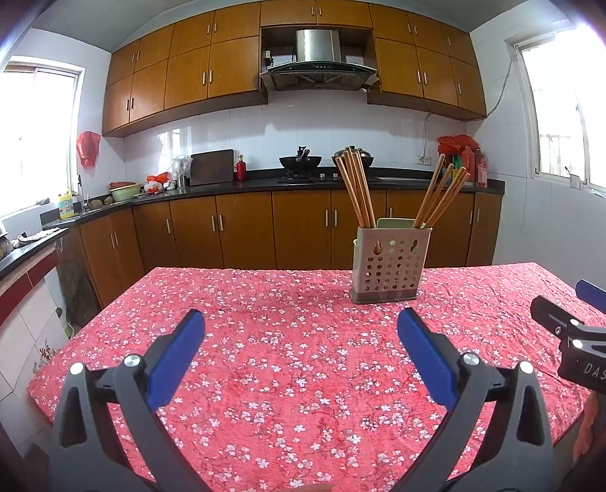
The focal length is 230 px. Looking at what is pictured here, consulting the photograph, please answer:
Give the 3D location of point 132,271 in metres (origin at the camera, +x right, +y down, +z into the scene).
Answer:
(-1.324, 0.194, 1.456)

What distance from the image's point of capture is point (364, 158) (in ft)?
5.108

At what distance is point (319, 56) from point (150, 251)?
2031 mm

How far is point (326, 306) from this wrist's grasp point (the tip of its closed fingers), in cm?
28.5

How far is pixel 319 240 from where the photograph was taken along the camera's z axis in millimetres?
1554

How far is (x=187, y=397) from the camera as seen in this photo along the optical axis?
0.207 meters

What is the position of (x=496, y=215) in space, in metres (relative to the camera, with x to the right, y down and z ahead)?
(1.671, -0.275, 1.470)

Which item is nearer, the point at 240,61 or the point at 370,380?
the point at 370,380

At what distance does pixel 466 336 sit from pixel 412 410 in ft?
0.565

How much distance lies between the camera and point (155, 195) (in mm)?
1607

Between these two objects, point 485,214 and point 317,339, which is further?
point 485,214

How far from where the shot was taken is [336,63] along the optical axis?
1237 millimetres

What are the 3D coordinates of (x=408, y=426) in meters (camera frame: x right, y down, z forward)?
(0.110, 0.186, 0.167)

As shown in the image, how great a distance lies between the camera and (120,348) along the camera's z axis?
260 mm

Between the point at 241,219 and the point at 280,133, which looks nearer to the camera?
the point at 241,219

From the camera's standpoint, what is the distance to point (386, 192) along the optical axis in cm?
144.4

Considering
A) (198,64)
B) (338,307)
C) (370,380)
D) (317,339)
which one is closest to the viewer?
(370,380)

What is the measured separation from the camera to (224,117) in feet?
5.841

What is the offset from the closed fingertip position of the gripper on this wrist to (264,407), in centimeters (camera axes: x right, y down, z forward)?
(-4.1, 13.9, 7.7)

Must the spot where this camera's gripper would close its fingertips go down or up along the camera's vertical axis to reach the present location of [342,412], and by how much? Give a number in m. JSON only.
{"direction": "down", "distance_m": 0.141}

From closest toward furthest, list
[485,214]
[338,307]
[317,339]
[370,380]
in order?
[370,380]
[317,339]
[338,307]
[485,214]

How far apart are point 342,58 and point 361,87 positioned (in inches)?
14.48

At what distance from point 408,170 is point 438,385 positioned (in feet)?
7.232

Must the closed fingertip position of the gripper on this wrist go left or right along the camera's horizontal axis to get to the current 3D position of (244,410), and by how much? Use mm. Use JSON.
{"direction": "left", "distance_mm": 63}

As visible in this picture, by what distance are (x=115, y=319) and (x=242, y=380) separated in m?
0.298

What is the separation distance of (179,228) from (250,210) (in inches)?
22.03

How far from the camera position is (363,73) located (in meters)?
1.290
